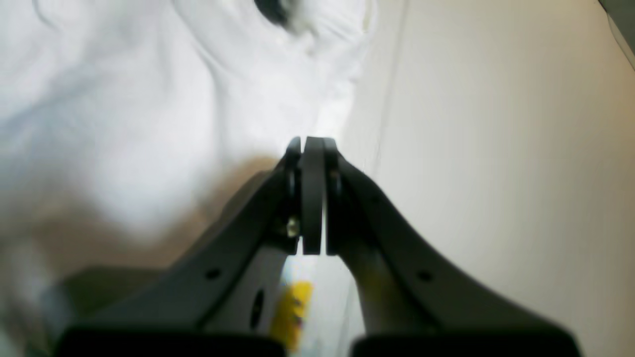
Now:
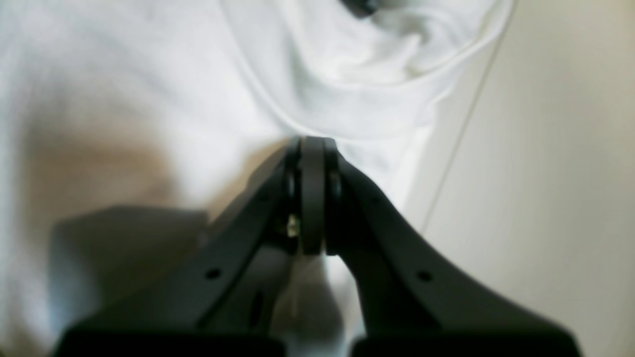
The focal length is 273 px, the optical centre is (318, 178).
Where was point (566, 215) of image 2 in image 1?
[477, 166]
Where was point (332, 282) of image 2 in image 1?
hidden
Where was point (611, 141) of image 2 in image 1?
[504, 111]
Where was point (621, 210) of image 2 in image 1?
[521, 162]
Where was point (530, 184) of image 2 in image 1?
[446, 144]
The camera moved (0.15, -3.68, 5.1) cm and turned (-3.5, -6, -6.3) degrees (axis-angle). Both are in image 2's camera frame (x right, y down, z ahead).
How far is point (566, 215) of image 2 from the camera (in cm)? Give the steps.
Match in image 1: (477, 166)
Lens distortion: small
Without the rotation = (477, 166) rotated by (3.5, 6, 6.3) degrees = (520, 168)
Disparity in y = 168 - 215 = -47 px
Pixels from centre = 168 - 178 = -10 px
Depth = (focal length * move down - pixels from centre * move ahead) / disparity = (273 * (-3.68) - (-10) * 5.1) / (-47) = (-1004.64 - (-51)) / (-47) = -953.64 / (-47) = 20.3 cm
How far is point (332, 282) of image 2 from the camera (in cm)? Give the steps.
Match in image 1: hidden, so can't triangulate
Depth by eye ≈ 14.2 cm
